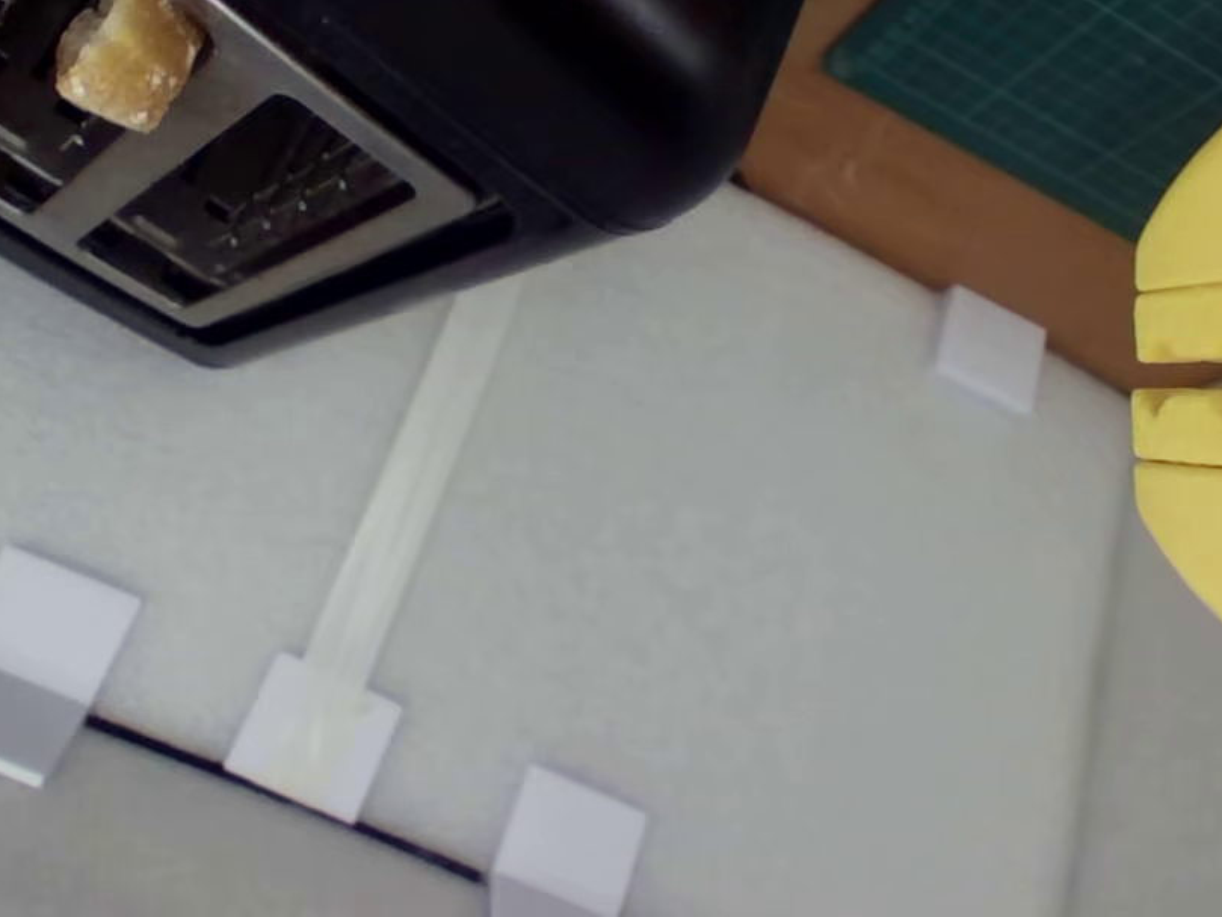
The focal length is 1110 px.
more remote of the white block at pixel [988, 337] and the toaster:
The white block
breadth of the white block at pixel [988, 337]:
7.8cm
